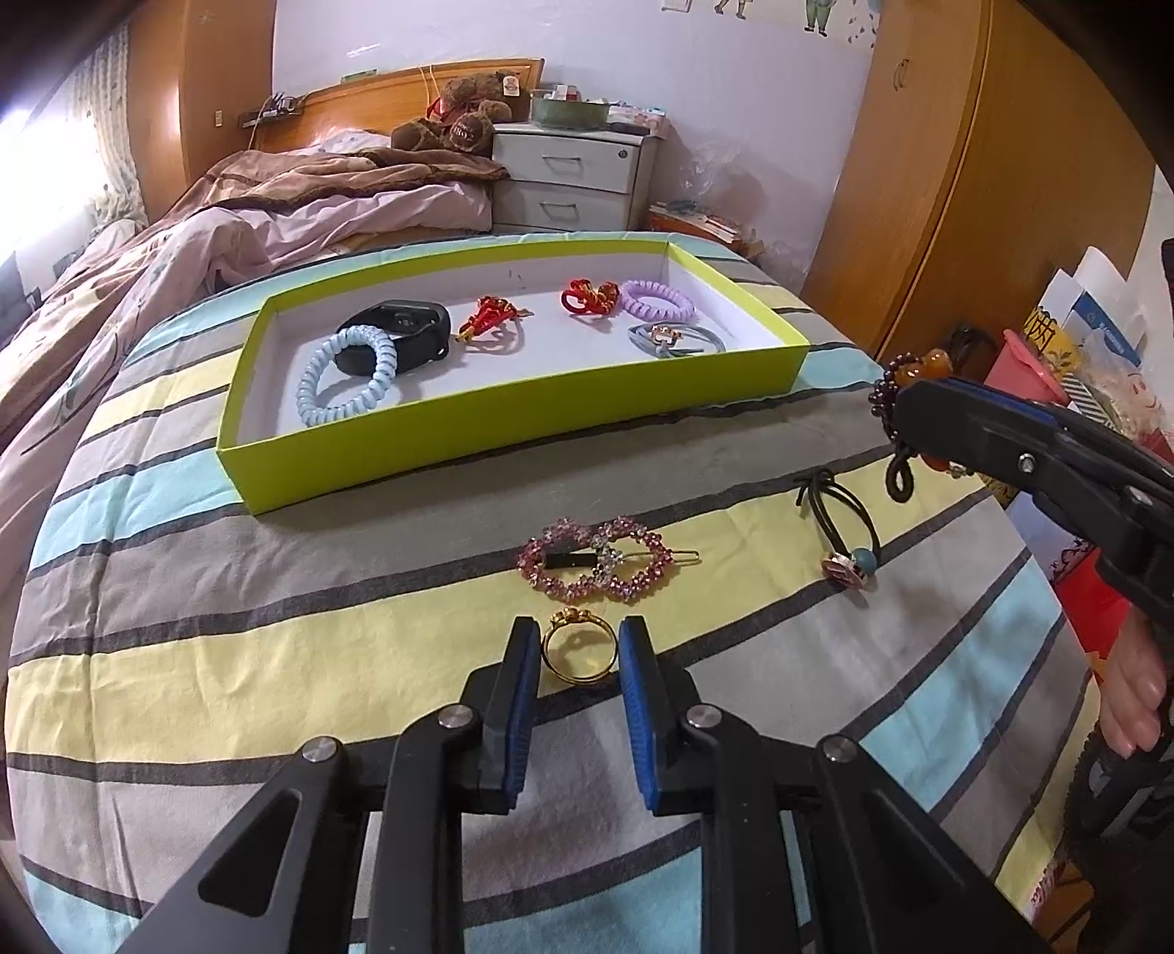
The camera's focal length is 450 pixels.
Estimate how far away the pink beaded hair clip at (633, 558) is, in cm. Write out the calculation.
Physical size ≈ 6.4 cm
Endpoints: (517, 562), (699, 557)
Size in pixels = sqrt((699 - 517)^2 + (562 - 557)^2) = 182 px
Distance = focal length * physical size / size in pixels = 450 * 6.4 / 182 = 15.8 cm
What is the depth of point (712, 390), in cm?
20.1
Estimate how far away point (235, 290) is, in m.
0.26
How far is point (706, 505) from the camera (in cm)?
17.2
